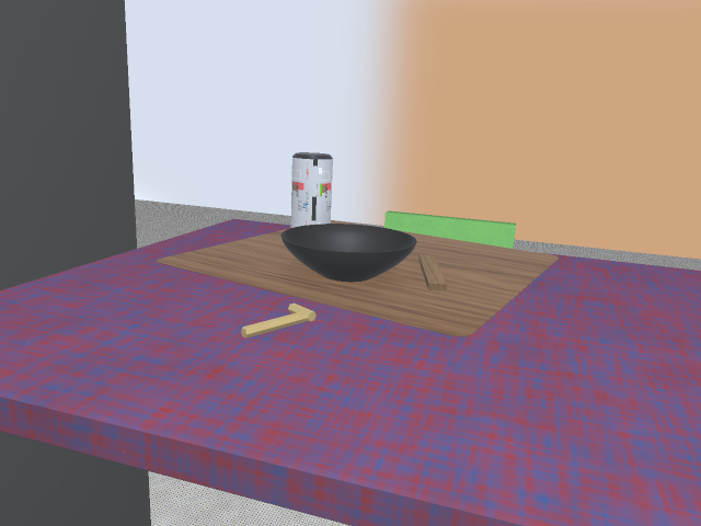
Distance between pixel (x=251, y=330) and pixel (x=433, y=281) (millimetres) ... 244
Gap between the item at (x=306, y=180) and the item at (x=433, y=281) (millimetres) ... 122
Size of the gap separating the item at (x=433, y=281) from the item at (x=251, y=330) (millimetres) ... 161
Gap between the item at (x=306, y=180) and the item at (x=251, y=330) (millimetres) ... 207
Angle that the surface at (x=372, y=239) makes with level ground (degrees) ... 50
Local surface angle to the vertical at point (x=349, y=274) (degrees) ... 54
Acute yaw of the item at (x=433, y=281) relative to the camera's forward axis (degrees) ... 2
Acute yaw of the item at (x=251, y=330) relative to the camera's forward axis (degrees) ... 45
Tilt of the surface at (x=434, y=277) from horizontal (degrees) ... 1
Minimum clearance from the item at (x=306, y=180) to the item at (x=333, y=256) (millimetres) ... 4
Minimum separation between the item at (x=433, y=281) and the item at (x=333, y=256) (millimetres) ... 31
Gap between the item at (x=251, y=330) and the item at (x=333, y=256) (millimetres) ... 76
